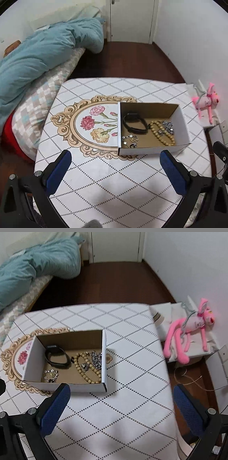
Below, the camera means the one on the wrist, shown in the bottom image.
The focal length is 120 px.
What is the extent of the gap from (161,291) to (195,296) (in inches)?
24.30

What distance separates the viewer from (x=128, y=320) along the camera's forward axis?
1.237ft

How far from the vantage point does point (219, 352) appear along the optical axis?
0.527 metres

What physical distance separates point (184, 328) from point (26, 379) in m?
0.754

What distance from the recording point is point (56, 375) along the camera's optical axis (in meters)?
0.279

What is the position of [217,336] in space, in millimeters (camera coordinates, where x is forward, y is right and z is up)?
(540, 603, 61)

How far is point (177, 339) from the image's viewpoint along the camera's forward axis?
1.978ft

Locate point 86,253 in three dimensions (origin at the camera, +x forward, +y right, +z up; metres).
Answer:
(1.664, -0.499, 1.580)

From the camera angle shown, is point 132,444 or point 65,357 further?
point 65,357

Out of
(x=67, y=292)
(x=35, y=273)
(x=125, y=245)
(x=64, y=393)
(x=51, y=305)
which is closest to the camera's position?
(x=64, y=393)

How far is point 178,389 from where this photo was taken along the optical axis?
0.090m

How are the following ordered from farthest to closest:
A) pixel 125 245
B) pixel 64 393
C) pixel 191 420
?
1. pixel 125 245
2. pixel 64 393
3. pixel 191 420

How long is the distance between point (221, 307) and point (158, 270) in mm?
1117

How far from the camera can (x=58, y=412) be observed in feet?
0.263

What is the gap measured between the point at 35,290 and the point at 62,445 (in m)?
0.767

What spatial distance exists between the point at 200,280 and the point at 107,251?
5.662 ft

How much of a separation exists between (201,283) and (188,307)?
210 millimetres

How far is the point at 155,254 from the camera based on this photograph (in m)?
1.282

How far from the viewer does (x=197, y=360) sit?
0.666 metres

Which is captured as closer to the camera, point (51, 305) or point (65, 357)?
point (65, 357)

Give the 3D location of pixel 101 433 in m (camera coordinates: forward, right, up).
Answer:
(0.209, -0.029, -0.179)

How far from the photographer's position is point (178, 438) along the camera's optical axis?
0.204 m

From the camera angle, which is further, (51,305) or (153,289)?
(153,289)
